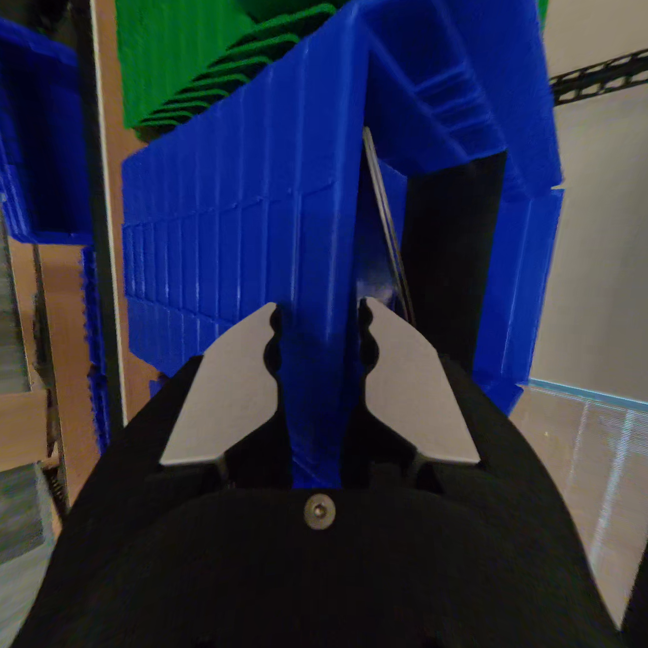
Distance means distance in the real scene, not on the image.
* **point (524, 442) distance from point (522, 360):** 0.306 m
* **true distance point (142, 315) to point (608, 495):** 0.854 m
* **spatial distance point (370, 219) to point (78, 5):** 0.400 m
